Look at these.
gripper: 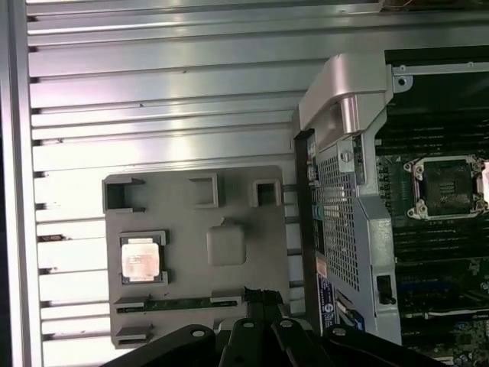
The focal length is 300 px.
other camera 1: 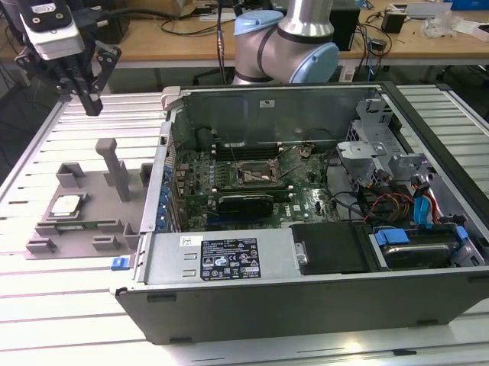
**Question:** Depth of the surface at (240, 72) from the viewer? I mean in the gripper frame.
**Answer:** The photo places the surface at (240, 72) at a depth of 383 mm.

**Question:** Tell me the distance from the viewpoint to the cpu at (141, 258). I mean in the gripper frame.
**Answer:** The photo places the cpu at (141, 258) at a depth of 350 mm.

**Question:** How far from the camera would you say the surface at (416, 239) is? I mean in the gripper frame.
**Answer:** From the lens, the surface at (416, 239) is about 360 mm away.

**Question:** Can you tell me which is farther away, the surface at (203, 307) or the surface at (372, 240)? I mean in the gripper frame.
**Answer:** Looking at the surface at (203, 307) and the surface at (372, 240), the one further back is the surface at (203, 307).

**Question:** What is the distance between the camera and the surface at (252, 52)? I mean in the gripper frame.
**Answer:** The depth of the surface at (252, 52) is 384 mm.

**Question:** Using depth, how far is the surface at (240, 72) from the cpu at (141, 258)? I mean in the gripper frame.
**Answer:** The distance from the surface at (240, 72) to the cpu at (141, 258) is 256 mm.

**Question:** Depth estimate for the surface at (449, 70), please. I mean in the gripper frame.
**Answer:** The camera is separated from the surface at (449, 70) by 217 mm.

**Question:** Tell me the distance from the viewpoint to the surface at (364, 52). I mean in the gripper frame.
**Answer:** The surface at (364, 52) sits 213 mm from the camera.

